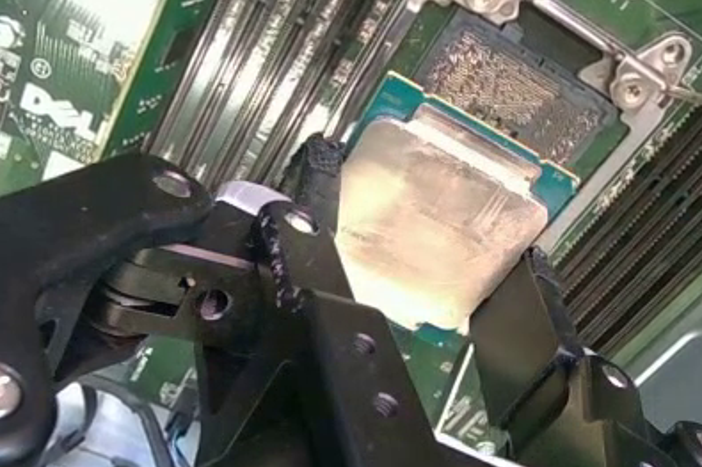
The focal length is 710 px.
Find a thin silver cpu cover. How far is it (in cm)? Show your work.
Pixel: (441, 213)
Edge pixels: (343, 177), (509, 266)
Apparent size = √((509 - 343)² + (266 - 177)²) = 188 px
Physical size ≈ 4.0 cm
Depth = focal length × physical size / apparent size = 710 × 4.0 / 188 = 15.1 cm
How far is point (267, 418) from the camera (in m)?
0.091
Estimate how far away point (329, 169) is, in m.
0.136
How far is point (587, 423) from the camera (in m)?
0.105
